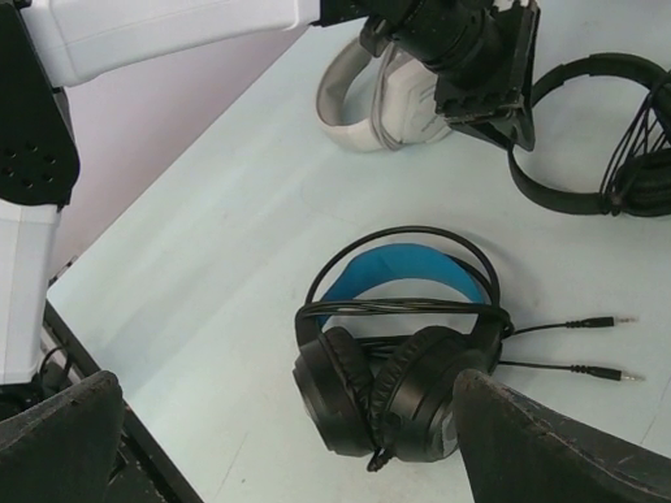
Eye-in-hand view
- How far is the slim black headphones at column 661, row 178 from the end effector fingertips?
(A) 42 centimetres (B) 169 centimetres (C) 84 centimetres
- (A)
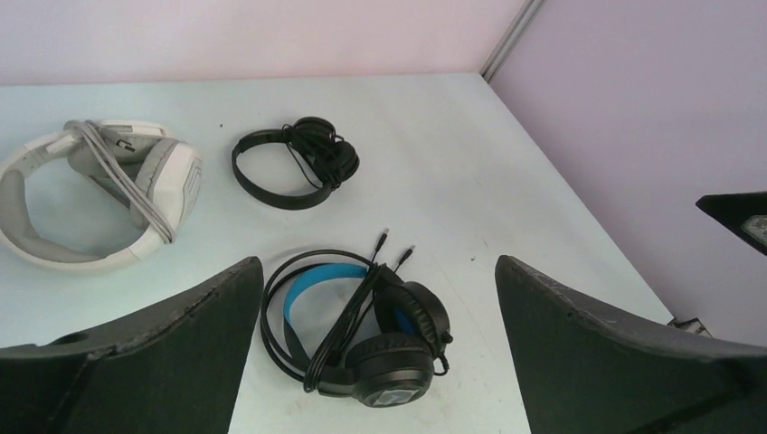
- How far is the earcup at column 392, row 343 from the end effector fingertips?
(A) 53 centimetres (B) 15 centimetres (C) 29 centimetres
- (C)
